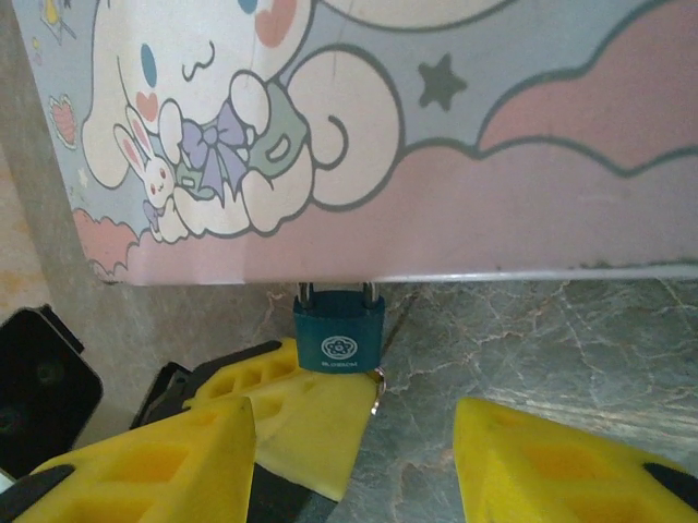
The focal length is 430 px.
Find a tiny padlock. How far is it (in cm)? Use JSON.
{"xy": [338, 321], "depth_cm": 11.2}
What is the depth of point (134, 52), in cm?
8.4
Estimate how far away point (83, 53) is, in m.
0.098
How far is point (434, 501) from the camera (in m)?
0.165
